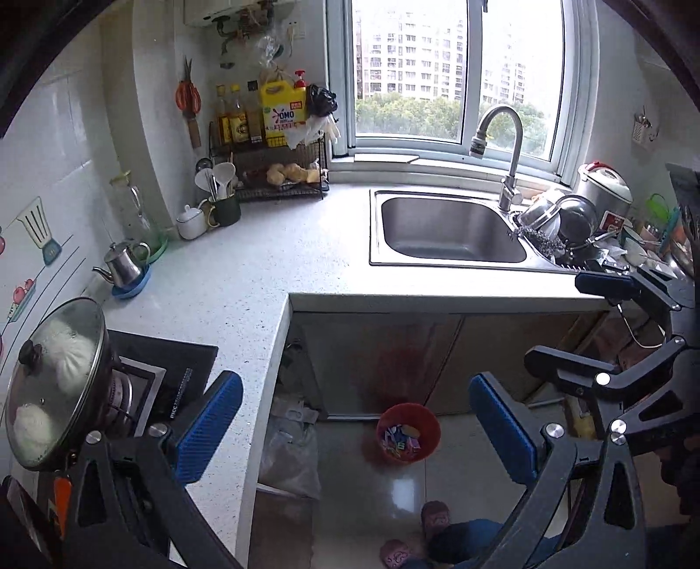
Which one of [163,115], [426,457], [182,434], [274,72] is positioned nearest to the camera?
[182,434]

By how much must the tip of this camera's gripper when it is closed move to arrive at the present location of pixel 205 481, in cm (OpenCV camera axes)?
(-18.7, 19.9, 10.6)

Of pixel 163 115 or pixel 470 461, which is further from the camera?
pixel 470 461

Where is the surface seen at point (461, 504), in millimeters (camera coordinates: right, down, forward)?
(413, 811, 739)

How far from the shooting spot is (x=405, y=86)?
72.9 centimetres

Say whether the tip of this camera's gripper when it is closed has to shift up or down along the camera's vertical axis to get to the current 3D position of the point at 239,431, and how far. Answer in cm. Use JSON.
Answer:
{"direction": "down", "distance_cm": 14.5}

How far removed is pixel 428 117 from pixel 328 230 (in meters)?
0.624

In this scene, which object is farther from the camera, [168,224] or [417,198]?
[417,198]

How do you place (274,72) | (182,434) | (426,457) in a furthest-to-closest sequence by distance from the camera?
(426,457)
(274,72)
(182,434)

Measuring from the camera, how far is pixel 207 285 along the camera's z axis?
0.520 m

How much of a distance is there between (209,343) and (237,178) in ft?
2.087

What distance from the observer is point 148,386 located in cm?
32.3

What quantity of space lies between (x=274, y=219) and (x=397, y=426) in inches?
32.72

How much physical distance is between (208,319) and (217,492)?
0.314 metres

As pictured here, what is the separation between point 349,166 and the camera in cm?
85.3

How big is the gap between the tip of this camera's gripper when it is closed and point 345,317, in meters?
0.407

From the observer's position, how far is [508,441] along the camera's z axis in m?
0.074

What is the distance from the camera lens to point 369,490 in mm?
800

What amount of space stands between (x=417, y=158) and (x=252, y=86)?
62.3cm

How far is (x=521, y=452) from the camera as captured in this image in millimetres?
65

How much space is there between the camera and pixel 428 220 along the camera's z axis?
2.820 feet

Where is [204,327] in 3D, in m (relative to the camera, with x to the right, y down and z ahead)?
(-0.275, 0.060, 0.435)

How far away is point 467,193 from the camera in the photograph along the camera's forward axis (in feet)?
2.772

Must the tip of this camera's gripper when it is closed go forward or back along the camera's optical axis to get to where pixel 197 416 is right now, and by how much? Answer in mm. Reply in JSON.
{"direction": "back", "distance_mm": 53}

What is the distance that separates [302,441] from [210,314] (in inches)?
23.91

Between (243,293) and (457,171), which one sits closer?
(243,293)

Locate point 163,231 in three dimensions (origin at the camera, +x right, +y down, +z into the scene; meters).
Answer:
(-0.566, -0.187, 0.630)
